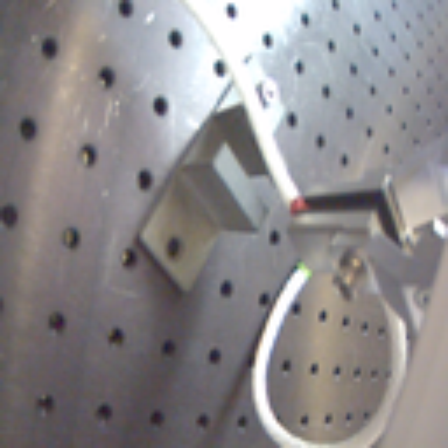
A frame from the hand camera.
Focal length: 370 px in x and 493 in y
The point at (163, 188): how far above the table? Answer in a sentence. Its height is 0 millimeters.
